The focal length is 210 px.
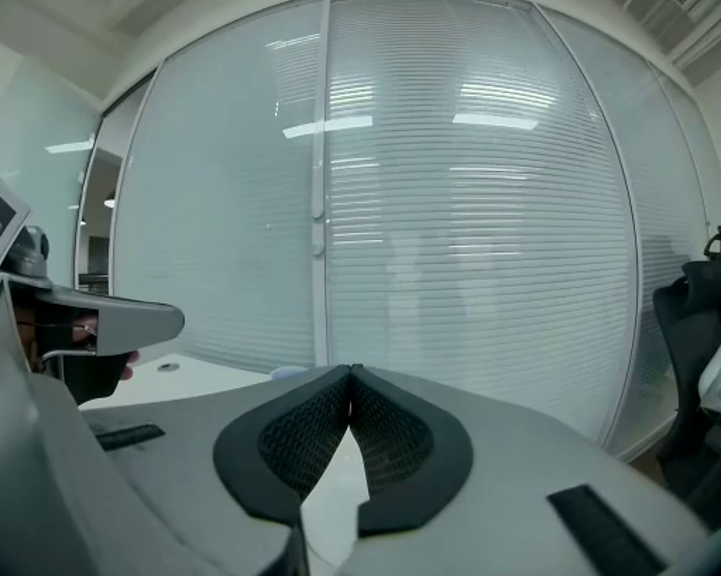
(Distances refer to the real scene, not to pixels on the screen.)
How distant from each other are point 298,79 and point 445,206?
0.658 metres

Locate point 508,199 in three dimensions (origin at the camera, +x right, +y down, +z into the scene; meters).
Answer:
(0.406, -0.227, 0.480)

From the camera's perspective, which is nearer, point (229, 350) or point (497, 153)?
point (497, 153)

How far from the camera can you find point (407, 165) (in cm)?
50.1

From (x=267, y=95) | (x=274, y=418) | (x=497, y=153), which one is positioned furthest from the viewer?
(x=267, y=95)

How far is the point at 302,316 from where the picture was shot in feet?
1.868

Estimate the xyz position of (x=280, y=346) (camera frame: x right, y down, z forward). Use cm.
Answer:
(-22.8, 17.1, 58.5)

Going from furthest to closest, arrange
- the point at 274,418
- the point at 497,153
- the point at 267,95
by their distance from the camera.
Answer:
the point at 267,95 > the point at 497,153 > the point at 274,418

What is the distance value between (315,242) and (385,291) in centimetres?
21.9

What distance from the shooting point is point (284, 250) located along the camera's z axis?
21.96 inches

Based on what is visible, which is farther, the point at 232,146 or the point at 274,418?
the point at 232,146

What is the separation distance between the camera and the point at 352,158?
51.4cm

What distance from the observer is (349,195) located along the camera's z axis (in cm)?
52.6

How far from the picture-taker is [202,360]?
0.546m

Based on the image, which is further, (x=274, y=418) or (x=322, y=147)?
(x=322, y=147)

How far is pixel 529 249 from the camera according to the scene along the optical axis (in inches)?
19.18

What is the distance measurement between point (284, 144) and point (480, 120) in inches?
23.50

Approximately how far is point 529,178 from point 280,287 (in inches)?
30.60

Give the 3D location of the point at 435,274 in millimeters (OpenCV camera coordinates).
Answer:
(190, -31, 524)

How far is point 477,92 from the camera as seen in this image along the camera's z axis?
449mm

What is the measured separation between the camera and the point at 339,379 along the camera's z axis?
0.100 m

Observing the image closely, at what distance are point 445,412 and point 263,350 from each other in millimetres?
628

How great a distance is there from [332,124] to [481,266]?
57.9 centimetres
